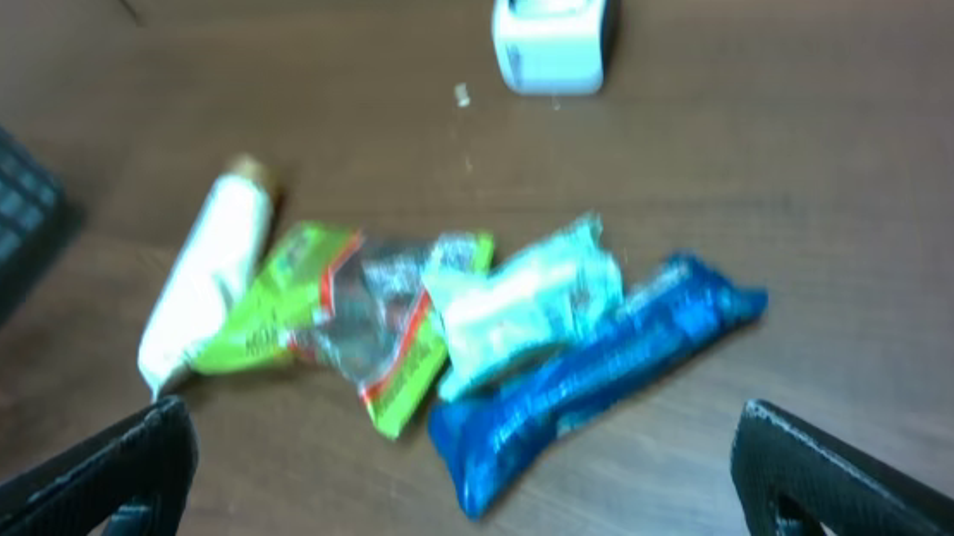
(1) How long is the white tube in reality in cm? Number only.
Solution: 20.0
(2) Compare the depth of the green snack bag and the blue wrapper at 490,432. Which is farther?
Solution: green snack bag
